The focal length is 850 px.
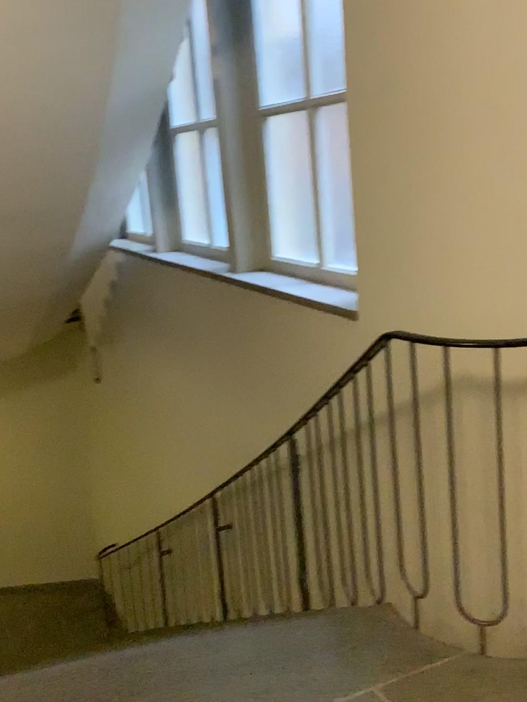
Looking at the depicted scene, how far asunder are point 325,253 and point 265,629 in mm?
2368

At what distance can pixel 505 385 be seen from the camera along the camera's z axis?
2663 millimetres

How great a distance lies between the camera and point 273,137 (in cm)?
479

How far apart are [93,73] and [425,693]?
10.4 feet

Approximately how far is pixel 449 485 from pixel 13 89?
2.76 m

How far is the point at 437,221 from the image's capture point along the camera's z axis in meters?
2.86

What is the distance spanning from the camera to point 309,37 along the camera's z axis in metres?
4.13

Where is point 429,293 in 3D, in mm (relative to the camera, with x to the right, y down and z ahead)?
(592, -205, 3002)

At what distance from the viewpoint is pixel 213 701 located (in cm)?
234

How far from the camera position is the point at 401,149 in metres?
3.00

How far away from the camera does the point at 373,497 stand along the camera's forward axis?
310cm

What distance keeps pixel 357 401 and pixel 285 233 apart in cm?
168

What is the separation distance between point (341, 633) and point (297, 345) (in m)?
1.84

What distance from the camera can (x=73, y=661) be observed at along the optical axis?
2.61 m

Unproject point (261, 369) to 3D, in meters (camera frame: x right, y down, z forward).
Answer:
(-0.01, 0.10, 4.61)

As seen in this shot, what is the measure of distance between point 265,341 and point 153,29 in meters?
1.67

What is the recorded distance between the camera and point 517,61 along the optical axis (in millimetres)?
2352

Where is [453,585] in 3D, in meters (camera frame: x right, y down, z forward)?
(0.69, 0.85, 3.12)
